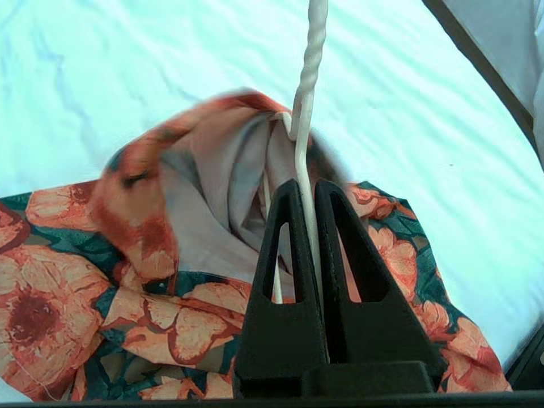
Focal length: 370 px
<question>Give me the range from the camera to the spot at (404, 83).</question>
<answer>0.576 meters</answer>
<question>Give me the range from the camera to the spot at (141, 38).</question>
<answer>0.442 meters</answer>
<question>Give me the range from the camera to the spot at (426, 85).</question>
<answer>0.592 meters</answer>
